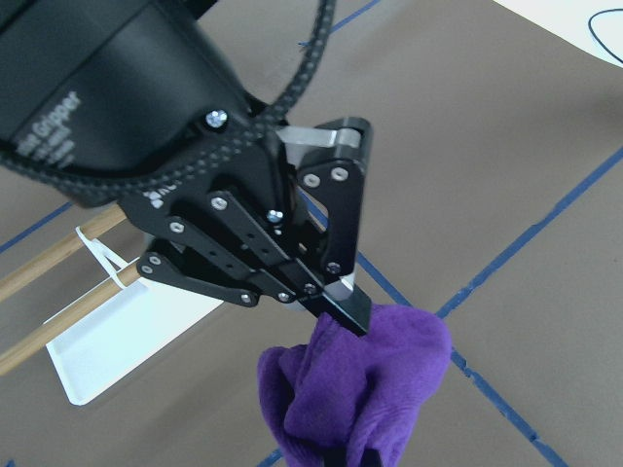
Is the camera closer to pixel (x=38, y=53) than to pixel (x=237, y=345)? Answer in JSON.
Answer:
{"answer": true}
Roughly how far is pixel (x=237, y=345) from pixel (x=185, y=302) in the actual scene (centimeters)? Answer in JSON.
Answer:
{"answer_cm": 7.9}
In the actual world, pixel (x=38, y=53) is how far from pixel (x=487, y=62) (centimeters)? Answer in JSON.
Answer:
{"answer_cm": 58.7}
Between pixel (x=600, y=163) and pixel (x=361, y=360), what's closest to the camera? Answer in JSON.
Answer:
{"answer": "pixel (x=361, y=360)"}
If you measured straight from pixel (x=361, y=360) to pixel (x=523, y=247) with a ruler, what would you get (centimeters)? Answer in JSON.
Answer:
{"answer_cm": 33.6}
Determine whether pixel (x=185, y=302) is located at a distance greater than 20 cm from the camera. Answer in JSON.
Answer:
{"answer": true}
